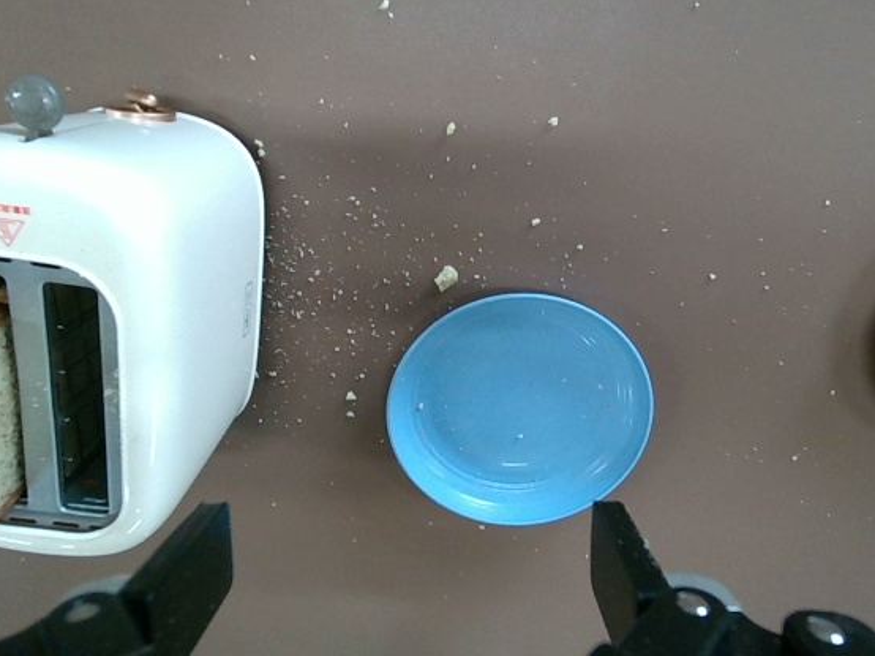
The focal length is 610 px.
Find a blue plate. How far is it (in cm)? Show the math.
Position in the image: (521, 395)
Edge pixels: (387, 408), (653, 408)
Size in pixels = 653 - 387 = 266 px
Physical size ~ 19.9 cm
Depth = focal length * physical size / size in pixels = 610 * 19.9 / 266 = 45.6 cm
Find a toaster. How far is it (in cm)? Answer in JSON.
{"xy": [116, 222], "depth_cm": 26.7}
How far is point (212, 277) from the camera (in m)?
0.34
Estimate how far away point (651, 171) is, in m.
0.42
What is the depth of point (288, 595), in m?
0.55
